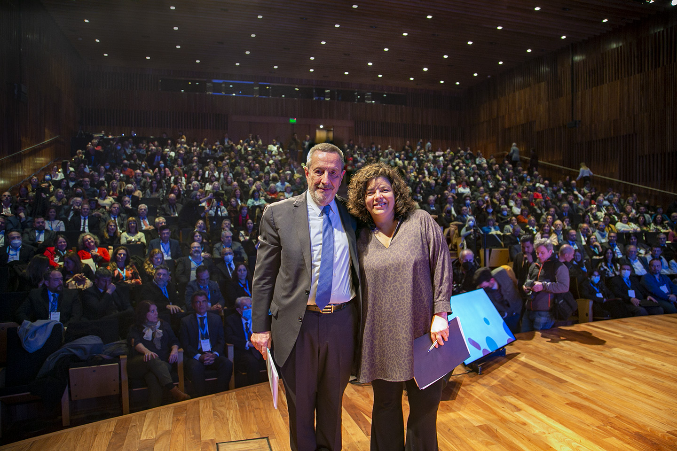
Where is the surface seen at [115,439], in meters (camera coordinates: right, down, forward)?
(-0.99, 0.96, 1.93)

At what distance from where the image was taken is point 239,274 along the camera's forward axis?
11.5ft

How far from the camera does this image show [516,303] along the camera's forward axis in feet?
11.5

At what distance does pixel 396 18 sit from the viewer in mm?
8984

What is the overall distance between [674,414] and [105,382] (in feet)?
9.82

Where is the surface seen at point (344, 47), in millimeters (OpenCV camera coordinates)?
(157, -4415, 10734)

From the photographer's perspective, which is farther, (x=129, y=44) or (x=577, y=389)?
(x=129, y=44)

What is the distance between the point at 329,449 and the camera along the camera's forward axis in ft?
4.46

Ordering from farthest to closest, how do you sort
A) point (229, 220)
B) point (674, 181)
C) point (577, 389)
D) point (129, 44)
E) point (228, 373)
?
point (129, 44), point (674, 181), point (229, 220), point (228, 373), point (577, 389)

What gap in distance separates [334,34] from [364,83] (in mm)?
4350

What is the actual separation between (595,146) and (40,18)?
1236cm

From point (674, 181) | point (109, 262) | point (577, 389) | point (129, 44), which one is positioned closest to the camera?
point (577, 389)

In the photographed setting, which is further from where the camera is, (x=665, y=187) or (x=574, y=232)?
(x=665, y=187)

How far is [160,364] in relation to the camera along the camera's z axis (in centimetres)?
270

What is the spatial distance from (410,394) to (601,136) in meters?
11.1

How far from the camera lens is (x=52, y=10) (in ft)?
28.1

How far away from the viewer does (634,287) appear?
4387 mm

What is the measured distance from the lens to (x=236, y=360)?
2.99 m

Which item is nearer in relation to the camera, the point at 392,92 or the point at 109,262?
the point at 109,262

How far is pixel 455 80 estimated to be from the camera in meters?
13.7

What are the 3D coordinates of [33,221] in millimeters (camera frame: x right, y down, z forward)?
(-3308, -48, 4688)

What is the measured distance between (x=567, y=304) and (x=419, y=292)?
2.78 m

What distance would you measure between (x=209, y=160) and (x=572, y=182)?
772 cm
